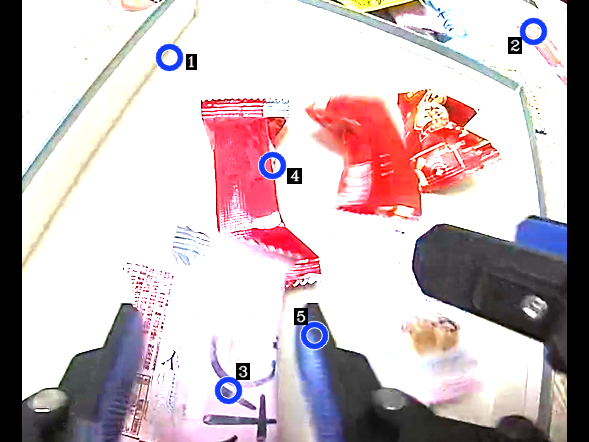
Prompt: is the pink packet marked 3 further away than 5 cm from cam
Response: Yep.

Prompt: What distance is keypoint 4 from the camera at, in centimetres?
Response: 16.9 cm.

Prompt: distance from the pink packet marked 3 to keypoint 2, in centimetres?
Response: 42.7 cm.

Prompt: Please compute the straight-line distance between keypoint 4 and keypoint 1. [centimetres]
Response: 10.4 cm.

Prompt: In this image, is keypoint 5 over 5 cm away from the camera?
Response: Yep.

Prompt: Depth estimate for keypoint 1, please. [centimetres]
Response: 22.2 cm.

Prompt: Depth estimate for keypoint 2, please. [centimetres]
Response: 36.5 cm.

